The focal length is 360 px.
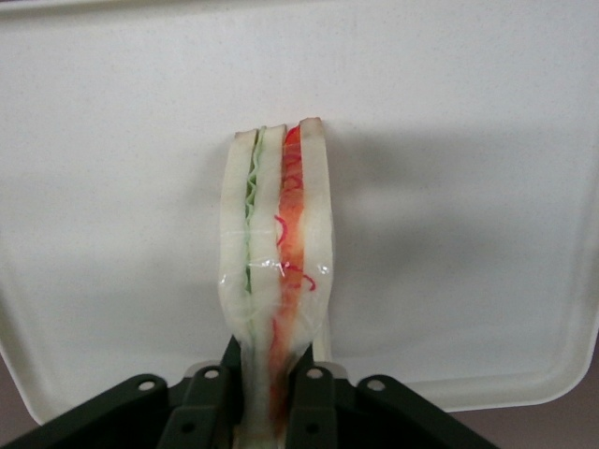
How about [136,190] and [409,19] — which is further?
[136,190]

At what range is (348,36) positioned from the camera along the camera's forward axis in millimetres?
176

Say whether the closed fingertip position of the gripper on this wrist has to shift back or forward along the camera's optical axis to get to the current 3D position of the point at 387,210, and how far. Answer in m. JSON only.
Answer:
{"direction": "forward", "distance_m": 0.045}

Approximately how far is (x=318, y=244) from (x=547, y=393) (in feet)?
0.732

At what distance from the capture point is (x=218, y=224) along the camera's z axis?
8.29 inches

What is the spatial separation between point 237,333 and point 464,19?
0.584 ft

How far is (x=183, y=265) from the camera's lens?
22.0 centimetres

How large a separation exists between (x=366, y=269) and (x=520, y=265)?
95 millimetres

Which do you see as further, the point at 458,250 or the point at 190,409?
the point at 458,250

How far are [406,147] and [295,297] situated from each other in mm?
109

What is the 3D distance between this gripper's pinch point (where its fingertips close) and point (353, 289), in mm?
78

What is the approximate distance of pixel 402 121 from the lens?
0.626 ft

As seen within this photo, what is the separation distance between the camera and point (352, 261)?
0.220 m

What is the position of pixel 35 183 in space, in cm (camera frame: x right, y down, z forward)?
(-14.9, -2.5, 20.1)

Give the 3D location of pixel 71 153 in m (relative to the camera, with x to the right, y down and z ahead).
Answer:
(-0.125, -0.041, 0.195)

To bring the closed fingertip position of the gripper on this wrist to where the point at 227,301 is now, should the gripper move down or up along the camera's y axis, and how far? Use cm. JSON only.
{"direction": "up", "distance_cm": 2.5}

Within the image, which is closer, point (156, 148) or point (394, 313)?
point (156, 148)

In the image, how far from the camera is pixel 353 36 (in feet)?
0.578

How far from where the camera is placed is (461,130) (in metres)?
0.193

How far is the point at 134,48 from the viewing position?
177 millimetres

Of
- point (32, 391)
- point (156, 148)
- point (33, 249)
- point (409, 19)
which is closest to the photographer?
point (409, 19)

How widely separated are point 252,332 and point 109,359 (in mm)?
166

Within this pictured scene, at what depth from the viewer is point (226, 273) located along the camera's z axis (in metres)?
0.143

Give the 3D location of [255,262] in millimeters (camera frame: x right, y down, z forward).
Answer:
(-18, 13, 142)

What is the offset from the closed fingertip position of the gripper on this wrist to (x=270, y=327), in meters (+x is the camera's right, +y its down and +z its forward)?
(0.001, -0.017, -0.031)

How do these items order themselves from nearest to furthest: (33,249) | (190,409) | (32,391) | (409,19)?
(190,409) → (409,19) → (33,249) → (32,391)

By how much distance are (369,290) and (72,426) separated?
168mm
